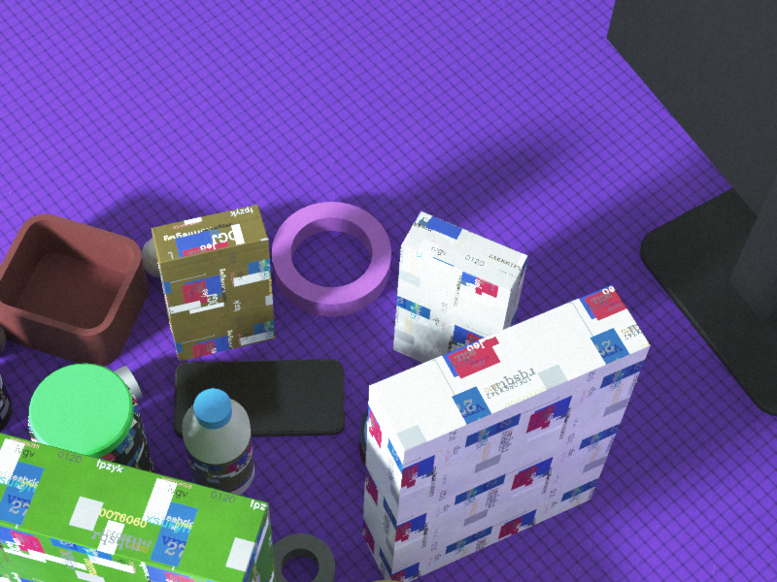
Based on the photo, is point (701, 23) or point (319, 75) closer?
point (701, 23)

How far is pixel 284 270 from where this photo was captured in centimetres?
141.8

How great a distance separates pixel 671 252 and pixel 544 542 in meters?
0.317

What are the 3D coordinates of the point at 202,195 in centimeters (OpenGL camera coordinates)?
(-17.9, 9.2, -148.5)

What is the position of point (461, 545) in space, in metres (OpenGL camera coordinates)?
(0.061, -0.212, -1.282)

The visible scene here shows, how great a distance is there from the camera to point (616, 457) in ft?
4.470

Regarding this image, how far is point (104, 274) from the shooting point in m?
1.434

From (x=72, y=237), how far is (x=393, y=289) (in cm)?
30.0

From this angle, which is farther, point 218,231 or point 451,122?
point 451,122

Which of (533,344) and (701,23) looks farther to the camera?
(701,23)

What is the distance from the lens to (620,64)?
62.19 inches

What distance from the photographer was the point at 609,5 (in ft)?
5.308

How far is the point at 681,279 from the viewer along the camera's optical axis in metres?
1.443

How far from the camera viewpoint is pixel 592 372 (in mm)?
1082

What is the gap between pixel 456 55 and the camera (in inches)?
62.14

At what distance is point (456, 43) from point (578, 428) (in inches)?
21.94

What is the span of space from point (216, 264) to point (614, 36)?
1.551 feet
